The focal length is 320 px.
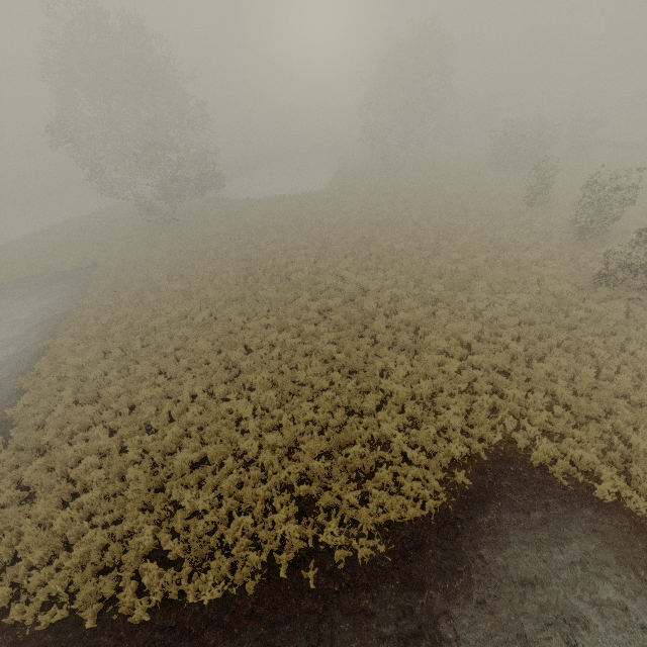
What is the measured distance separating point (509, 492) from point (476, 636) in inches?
129

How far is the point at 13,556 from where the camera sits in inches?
346

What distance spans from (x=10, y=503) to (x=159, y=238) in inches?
1000

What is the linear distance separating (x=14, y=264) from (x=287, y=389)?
3395 cm

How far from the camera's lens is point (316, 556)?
7.91 metres

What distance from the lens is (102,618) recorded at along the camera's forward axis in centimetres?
750

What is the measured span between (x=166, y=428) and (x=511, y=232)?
22.0 m

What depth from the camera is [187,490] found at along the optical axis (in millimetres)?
9453

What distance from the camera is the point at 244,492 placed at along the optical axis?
30.0 ft

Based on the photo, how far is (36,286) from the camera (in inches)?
1029

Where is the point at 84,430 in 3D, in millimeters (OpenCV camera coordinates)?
(-9152, 4082, 12383)

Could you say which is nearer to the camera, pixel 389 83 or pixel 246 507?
pixel 246 507

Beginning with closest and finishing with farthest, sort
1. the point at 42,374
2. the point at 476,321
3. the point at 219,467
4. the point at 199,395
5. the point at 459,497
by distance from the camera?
the point at 459,497
the point at 219,467
the point at 199,395
the point at 476,321
the point at 42,374

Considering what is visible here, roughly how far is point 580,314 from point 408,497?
1094 centimetres

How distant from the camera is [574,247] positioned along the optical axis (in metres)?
17.9

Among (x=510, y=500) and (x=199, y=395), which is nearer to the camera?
(x=510, y=500)

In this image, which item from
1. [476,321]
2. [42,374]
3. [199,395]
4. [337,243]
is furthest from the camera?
[337,243]

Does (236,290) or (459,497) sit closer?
(459,497)
